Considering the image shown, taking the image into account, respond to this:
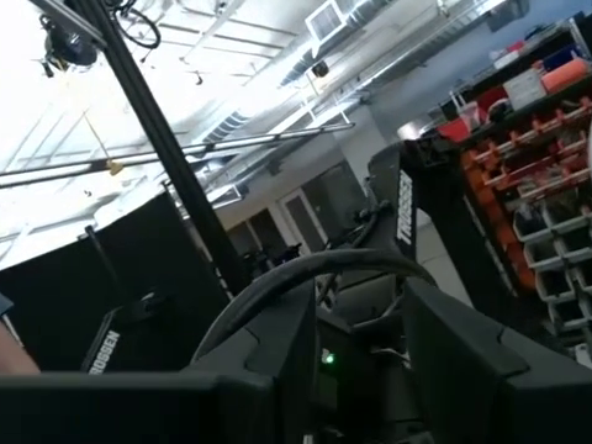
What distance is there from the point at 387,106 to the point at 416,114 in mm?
385

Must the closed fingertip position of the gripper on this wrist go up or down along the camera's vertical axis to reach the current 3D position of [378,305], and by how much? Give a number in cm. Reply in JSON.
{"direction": "down", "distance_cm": 4.3}

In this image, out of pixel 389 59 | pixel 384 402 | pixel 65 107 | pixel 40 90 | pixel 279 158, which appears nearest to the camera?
pixel 384 402

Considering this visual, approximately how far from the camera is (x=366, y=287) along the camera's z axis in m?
0.31

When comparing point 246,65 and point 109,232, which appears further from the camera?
point 246,65

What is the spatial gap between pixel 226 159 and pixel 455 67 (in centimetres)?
313.1

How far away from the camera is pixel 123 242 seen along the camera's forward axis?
2197 mm

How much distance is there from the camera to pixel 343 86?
511.5 centimetres

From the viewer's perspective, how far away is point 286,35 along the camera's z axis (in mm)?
4230

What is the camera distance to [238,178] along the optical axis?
5.53 metres

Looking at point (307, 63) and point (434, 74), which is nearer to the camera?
point (307, 63)

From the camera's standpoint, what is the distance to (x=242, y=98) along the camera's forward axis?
14.932ft

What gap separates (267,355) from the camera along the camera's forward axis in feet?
0.21

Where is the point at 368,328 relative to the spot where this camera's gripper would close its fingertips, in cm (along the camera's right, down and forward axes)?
(3.3, 5.4, 16.1)

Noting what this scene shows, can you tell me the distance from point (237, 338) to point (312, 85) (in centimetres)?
517.4

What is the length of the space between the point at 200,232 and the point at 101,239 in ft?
5.99

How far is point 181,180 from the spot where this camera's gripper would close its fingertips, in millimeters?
595

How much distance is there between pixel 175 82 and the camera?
3.96 m

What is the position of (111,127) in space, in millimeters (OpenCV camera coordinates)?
(-1860, -955, 4117)

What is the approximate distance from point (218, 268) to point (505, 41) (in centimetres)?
503.9

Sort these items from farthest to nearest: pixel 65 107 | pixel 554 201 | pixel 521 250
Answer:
pixel 65 107, pixel 521 250, pixel 554 201

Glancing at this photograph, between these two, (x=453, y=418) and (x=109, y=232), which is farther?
(x=109, y=232)

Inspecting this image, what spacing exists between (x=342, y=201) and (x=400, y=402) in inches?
206.38

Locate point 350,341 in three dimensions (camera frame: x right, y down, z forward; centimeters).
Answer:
(3.5, 7.6, 25.1)

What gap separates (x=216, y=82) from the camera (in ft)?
14.18

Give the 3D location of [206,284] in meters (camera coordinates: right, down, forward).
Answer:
(-0.451, 0.316, 2.044)

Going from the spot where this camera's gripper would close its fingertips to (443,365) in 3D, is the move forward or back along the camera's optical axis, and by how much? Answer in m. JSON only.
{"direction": "back", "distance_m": 0.032}
